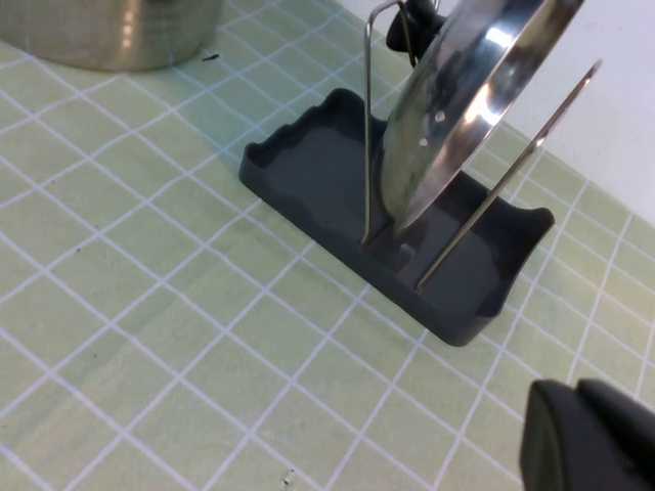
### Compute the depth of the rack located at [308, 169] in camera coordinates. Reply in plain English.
Roughly 0.458 meters.

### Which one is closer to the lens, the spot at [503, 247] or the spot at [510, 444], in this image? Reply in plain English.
The spot at [510, 444] is closest.

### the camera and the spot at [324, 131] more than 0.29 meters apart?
yes

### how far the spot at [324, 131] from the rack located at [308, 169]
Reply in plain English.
That's roughly 0.048 meters.

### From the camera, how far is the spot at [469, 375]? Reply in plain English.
0.394 meters.

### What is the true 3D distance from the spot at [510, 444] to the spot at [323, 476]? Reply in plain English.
About 0.122 meters, straight-line.

